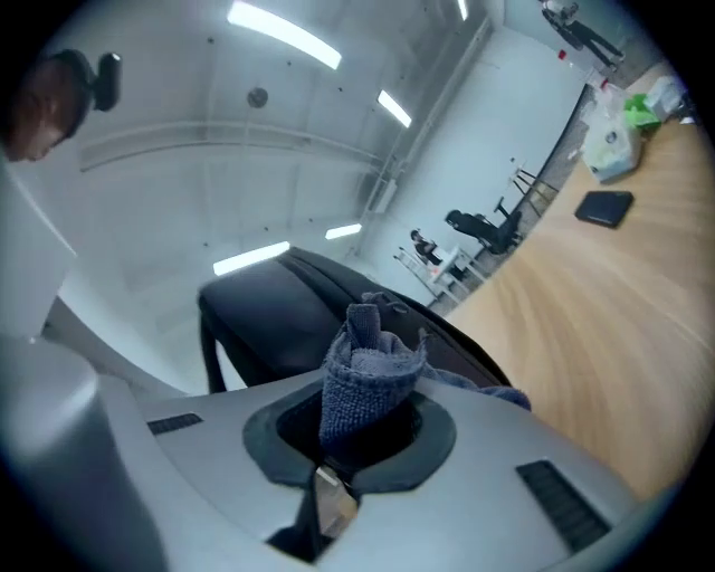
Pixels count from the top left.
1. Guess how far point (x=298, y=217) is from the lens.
318.9 cm
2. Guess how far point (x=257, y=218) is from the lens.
248.9 cm
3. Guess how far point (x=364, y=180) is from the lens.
391.8 cm
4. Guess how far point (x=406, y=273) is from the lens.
498.0 cm
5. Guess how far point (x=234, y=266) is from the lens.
202.1 cm
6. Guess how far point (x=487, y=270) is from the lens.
255.9 cm
